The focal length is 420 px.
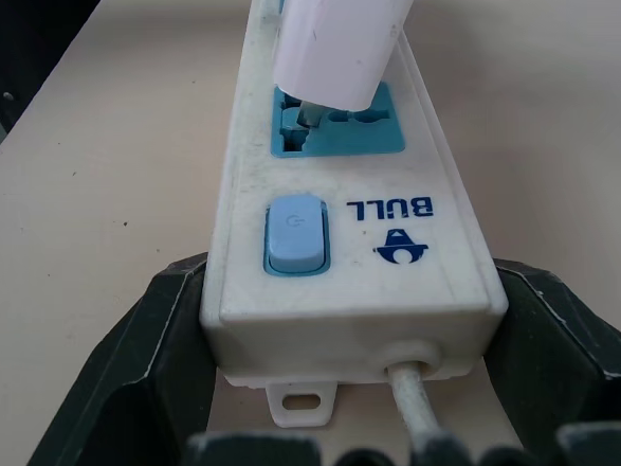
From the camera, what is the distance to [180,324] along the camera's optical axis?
0.067 m

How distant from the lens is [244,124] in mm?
104

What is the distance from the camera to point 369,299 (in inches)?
2.82

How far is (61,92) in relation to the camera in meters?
0.178

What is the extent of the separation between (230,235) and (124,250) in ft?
0.193

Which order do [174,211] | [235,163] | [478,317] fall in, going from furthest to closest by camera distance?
[174,211], [235,163], [478,317]

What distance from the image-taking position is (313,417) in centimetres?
9.3

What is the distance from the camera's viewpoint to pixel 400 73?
11.8 centimetres

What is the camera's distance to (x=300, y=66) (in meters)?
0.078

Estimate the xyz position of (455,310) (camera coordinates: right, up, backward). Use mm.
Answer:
(25, -13, -71)

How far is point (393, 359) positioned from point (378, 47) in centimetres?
5.7

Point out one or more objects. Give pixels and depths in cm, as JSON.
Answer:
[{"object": "charger", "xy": [338, 33], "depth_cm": 7.1}, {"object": "blue switch", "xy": [294, 234], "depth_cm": 7.7}]

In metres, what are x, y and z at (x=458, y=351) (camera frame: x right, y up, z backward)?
(0.028, -0.022, -0.079)

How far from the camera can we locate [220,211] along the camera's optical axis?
8.7 centimetres

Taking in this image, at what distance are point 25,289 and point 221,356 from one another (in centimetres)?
7.4

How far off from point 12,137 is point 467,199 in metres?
0.167

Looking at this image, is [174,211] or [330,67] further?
[174,211]

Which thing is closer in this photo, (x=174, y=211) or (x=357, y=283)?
(x=357, y=283)
